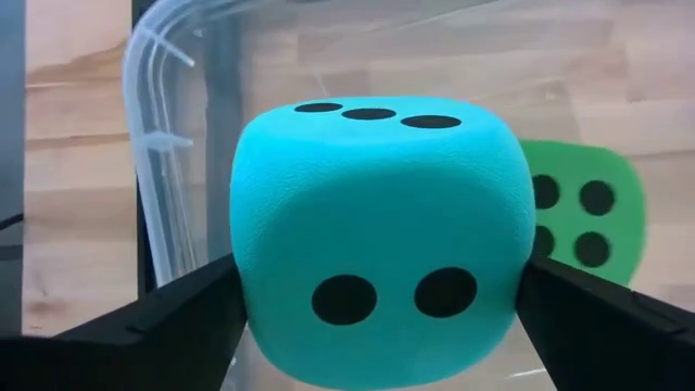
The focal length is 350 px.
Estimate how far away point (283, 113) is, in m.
0.10
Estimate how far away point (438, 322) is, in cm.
8.8
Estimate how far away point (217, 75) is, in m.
0.28
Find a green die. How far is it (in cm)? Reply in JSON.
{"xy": [588, 188], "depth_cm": 16.9}
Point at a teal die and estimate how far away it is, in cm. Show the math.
Pixel: (384, 206)
Edges: (234, 250), (532, 235)
Size in pixels = sqrt((532 - 234)^2 + (250 - 235)^2) = 298 px
True size ≈ 7.0 cm
Distance = focal length * true size / size in pixels = 350 * 7.0 / 298 = 8.2 cm
